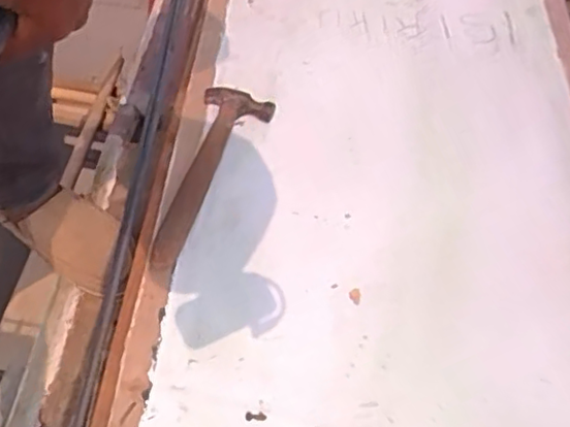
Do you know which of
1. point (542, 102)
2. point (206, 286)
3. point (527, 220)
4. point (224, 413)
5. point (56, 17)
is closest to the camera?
point (56, 17)

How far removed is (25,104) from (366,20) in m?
0.59

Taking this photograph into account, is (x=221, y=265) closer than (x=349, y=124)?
Yes

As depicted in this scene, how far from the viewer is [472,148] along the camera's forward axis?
3.013 feet

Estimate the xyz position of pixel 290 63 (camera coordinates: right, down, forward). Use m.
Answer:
(0.002, -0.209, 0.962)

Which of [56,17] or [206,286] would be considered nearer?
[56,17]

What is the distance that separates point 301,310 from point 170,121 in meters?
0.32

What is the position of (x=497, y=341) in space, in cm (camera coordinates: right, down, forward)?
(20.5, 13.1, 71.9)

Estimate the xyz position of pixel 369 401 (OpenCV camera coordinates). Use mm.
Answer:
(76, 180, 652)

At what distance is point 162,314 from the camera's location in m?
0.67

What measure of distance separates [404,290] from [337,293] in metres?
0.07

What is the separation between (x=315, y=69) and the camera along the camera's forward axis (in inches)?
37.90

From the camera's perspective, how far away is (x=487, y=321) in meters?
0.74

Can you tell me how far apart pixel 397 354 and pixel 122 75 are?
224.9cm

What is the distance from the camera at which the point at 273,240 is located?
75.9cm

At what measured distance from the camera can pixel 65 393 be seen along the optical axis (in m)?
0.70

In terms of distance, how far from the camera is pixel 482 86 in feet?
3.27

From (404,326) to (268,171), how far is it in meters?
0.24

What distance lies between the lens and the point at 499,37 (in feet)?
3.51

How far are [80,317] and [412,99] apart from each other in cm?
53.7

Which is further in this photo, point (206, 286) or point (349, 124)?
point (349, 124)

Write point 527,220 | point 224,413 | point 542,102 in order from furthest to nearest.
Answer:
1. point 542,102
2. point 527,220
3. point 224,413

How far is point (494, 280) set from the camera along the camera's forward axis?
30.73 inches
